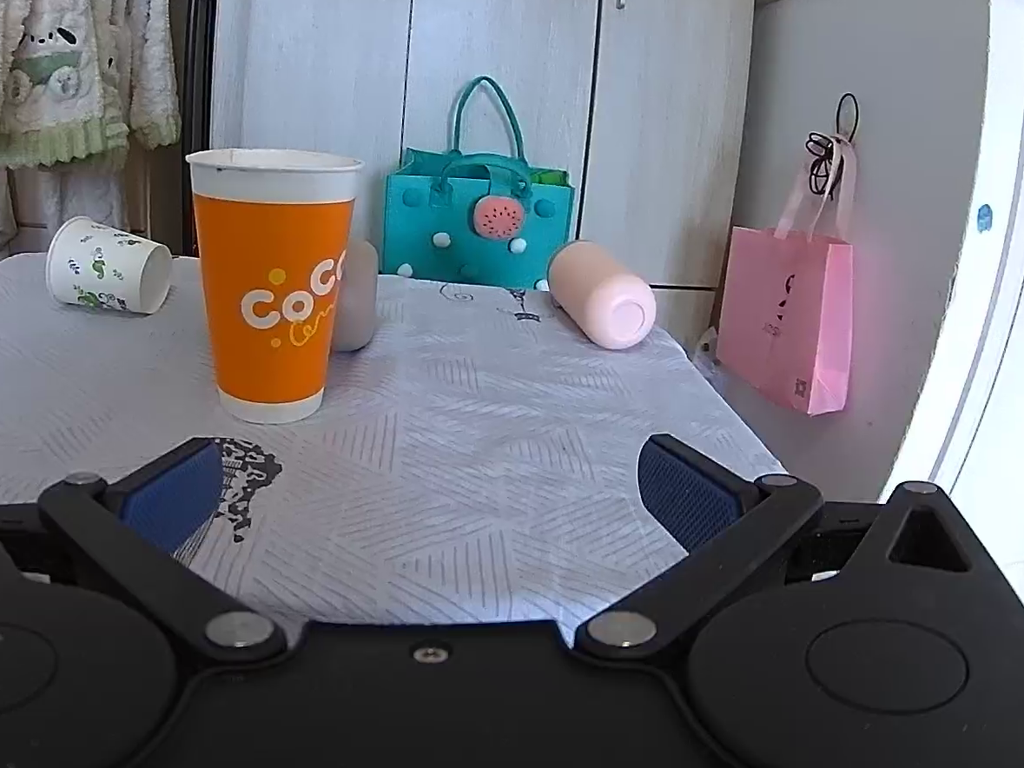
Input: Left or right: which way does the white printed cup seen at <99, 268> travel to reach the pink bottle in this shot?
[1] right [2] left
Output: [1]
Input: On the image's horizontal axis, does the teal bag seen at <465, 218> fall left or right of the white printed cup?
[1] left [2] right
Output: [2]
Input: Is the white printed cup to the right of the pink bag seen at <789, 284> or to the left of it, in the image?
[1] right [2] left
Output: [2]
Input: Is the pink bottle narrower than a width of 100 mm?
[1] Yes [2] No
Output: [1]
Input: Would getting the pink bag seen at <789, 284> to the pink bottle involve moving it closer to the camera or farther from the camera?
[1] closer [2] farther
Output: [1]
